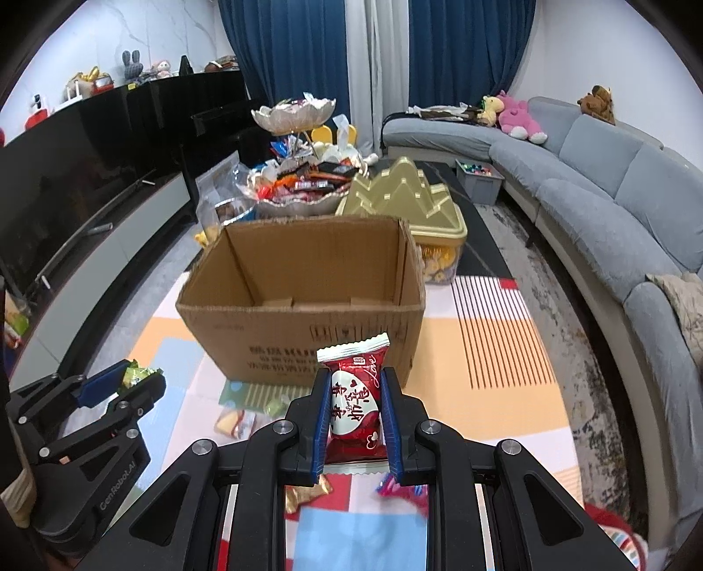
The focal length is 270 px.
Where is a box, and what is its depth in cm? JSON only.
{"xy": [279, 290], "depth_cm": 39.6}
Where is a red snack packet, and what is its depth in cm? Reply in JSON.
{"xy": [355, 363], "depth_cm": 11.7}
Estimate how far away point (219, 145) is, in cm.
156.6
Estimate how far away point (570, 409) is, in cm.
60.8
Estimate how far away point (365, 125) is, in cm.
214.0
